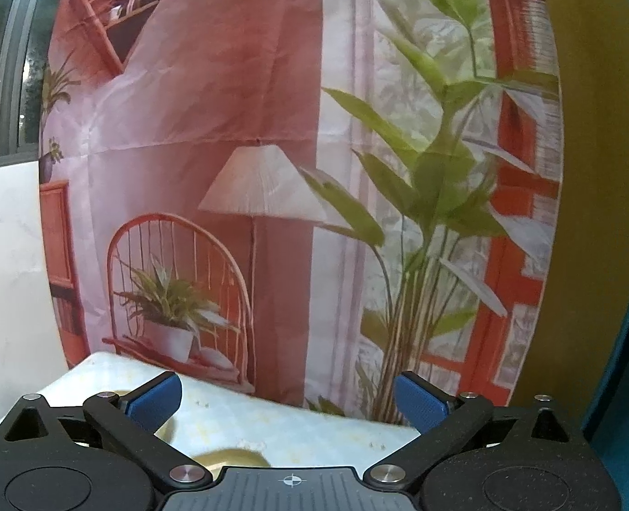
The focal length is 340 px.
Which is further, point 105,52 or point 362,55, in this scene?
point 105,52

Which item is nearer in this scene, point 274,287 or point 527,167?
point 527,167

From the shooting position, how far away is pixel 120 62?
606mm

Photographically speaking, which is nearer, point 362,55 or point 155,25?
point 362,55

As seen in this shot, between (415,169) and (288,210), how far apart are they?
0.22m

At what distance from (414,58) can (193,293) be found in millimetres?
601

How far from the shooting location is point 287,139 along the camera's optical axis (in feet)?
1.78

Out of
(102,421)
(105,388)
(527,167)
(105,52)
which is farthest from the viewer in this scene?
(105,52)

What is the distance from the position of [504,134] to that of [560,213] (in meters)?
0.15

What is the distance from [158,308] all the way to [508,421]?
76.0 cm

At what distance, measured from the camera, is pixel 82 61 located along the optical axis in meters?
0.64

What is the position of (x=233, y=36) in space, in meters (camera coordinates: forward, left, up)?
(0.525, 0.138, 0.410)

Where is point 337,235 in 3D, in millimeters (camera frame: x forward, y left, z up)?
(553, -37, 33)

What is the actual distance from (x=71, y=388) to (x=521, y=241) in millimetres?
858

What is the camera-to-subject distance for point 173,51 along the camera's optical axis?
56.3cm

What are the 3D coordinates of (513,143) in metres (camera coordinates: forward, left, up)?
(0.436, -0.302, 0.176)

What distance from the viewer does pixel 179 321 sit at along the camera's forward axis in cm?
70.2

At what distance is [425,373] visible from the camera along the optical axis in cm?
54.5

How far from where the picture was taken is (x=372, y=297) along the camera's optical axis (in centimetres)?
55.7

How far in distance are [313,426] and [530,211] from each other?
49.1 centimetres

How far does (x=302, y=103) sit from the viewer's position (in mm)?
521

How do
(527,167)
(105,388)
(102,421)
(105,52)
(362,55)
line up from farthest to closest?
(105,52) → (105,388) → (362,55) → (527,167) → (102,421)

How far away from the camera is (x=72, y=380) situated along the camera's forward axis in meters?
0.55
